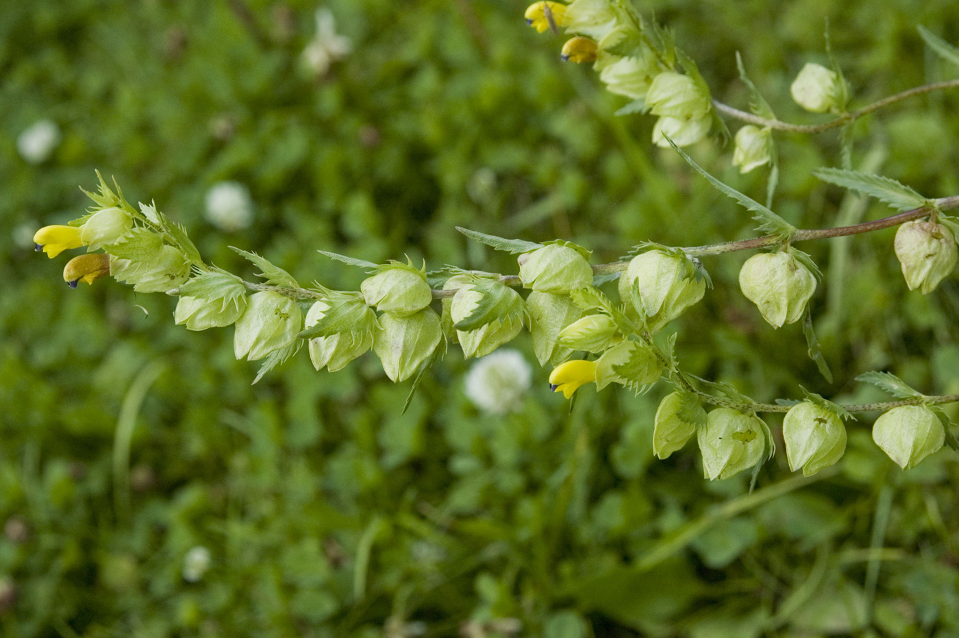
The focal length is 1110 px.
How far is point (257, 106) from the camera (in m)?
0.451
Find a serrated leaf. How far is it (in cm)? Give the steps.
Location: (745, 201)
Edges: (666, 140), (791, 236)
Size in pixels = sqrt((791 - 666)^2 + (236 - 140)^2) = 158 px
True size ≈ 2.4 cm
Distance = focal length * true size / size in pixels = 1110 * 2.4 / 158 = 16.9 cm
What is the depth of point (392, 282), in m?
0.169
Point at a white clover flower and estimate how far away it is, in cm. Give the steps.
Location: (499, 381)
Edges: (472, 404), (524, 357)
Size in pixels = sqrt((524 - 472)^2 + (404 - 357)^2) = 70 px
True size ≈ 2.1 cm
Distance = focal length * true size / size in pixels = 1110 * 2.1 / 70 = 33.3 cm
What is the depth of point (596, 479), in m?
0.323
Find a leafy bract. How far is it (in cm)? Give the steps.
Location: (875, 187)
Edges: (813, 170), (930, 204)
Size in pixels = sqrt((930 - 813)^2 + (204 - 170)^2) = 122 px
True size ≈ 2.0 cm
Distance = focal length * true size / size in pixels = 1110 * 2.0 / 122 = 18.2 cm
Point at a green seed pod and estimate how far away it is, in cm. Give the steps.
Location: (659, 287)
Edges: (620, 284), (705, 289)
Size in pixels = sqrt((705 - 620)^2 + (289 - 284)^2) = 85 px
True size ≈ 1.3 cm
Distance = focal length * true size / size in pixels = 1110 * 1.3 / 85 = 17.0 cm
